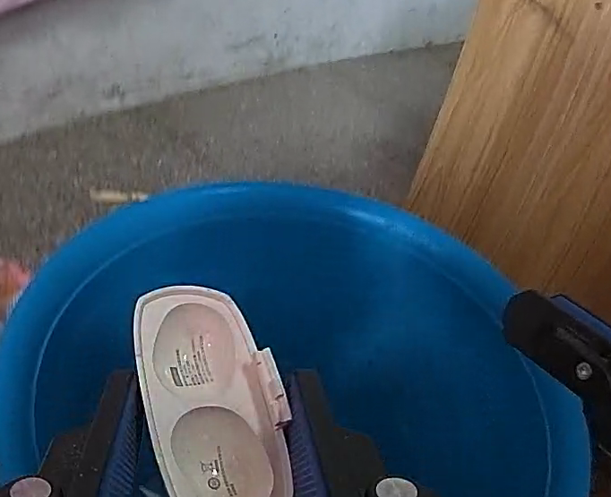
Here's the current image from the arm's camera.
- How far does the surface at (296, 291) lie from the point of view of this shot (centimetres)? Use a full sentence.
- The depth of the surface at (296, 291) is 33.2 cm.
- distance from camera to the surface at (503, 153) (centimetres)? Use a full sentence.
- Along the camera's viewing axis, the surface at (503, 153) is 68.2 cm out.
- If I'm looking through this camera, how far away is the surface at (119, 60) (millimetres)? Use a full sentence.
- In this image, the depth of the surface at (119, 60) is roughly 1094 mm.
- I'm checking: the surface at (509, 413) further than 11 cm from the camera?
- Yes.
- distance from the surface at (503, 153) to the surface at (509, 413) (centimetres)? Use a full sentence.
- A straight line from the surface at (503, 153) to the surface at (509, 413) would be 48.5 cm long.
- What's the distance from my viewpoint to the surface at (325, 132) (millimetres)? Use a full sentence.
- The surface at (325, 132) has a depth from the camera of 1330 mm.
